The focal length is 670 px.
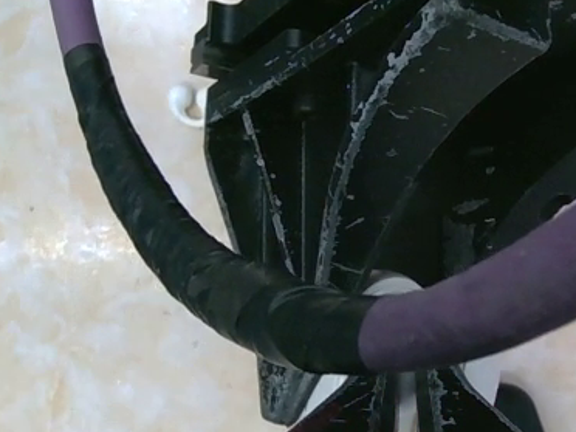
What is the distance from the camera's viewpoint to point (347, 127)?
12.6 centimetres

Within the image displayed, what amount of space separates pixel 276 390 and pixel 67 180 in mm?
245

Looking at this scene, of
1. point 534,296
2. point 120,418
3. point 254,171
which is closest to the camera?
point 534,296

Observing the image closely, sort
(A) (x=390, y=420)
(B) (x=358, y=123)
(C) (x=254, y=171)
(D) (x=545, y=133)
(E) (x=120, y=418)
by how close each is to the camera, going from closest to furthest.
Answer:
1. (A) (x=390, y=420)
2. (B) (x=358, y=123)
3. (D) (x=545, y=133)
4. (C) (x=254, y=171)
5. (E) (x=120, y=418)

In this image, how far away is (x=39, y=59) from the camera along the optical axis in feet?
1.263

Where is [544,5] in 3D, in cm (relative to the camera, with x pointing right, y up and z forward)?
(4.2, 3.5, 10.5)

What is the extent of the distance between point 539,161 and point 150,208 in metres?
0.088

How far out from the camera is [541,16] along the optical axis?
104mm

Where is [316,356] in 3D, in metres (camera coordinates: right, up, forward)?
(0.003, -0.014, 0.066)

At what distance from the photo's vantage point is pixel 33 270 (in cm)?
37.5

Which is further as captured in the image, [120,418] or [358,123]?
[120,418]

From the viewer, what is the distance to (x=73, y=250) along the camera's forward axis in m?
0.376

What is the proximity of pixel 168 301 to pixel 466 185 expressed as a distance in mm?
241

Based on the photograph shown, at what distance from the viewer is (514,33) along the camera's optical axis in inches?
3.99

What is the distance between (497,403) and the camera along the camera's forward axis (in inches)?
13.70

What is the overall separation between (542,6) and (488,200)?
6.0cm

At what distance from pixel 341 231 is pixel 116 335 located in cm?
25.9

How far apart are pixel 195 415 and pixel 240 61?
0.818 feet

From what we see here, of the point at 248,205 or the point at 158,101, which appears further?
the point at 158,101

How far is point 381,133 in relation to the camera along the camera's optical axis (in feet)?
0.402

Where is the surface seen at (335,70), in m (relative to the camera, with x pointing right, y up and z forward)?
(0.010, 0.028, 0.133)

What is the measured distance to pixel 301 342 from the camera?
0.068m
